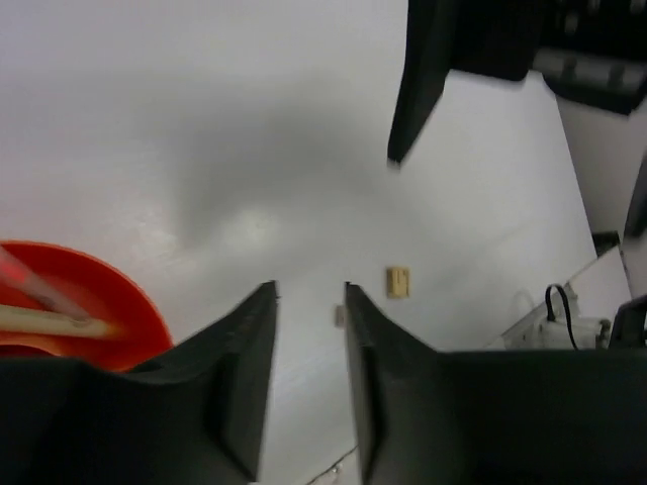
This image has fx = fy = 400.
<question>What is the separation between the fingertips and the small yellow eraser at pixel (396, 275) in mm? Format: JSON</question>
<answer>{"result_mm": 288}</answer>
